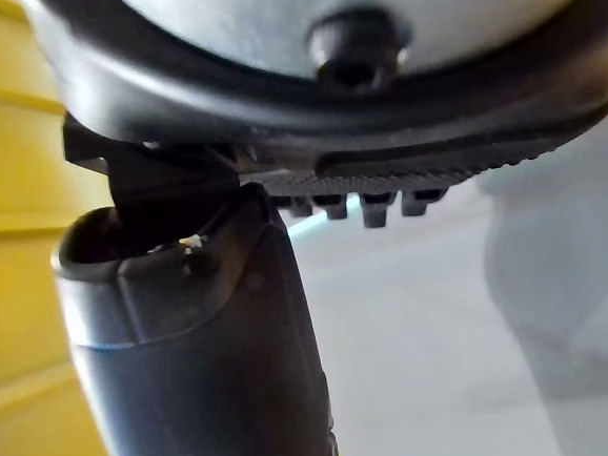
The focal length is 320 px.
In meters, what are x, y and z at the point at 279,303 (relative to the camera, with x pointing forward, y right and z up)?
(0.076, -0.006, -0.018)

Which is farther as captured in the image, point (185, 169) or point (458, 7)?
point (185, 169)

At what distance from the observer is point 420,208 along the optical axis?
11.7 centimetres

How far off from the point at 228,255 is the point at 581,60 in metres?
0.071

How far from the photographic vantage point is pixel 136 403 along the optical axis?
2.47 inches

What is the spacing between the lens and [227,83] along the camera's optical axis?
0.054m

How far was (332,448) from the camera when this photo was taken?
9.4 cm

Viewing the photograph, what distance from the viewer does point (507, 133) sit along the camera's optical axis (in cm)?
6.2

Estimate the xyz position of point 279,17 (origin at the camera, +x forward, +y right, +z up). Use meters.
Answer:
(0.047, -0.003, 0.030)

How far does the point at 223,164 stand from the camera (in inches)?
2.86

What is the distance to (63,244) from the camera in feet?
0.211

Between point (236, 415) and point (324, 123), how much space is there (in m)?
0.063

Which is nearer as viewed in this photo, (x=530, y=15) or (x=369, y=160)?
(x=530, y=15)

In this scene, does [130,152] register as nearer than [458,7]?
No

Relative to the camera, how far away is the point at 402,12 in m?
0.045

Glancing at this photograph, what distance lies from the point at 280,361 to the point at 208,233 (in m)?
0.035

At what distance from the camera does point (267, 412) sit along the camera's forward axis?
0.073 m

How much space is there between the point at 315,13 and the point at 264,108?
16mm

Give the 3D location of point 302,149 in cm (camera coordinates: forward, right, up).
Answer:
(6.5, 0.0, 1.6)

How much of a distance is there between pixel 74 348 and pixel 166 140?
4.4 cm
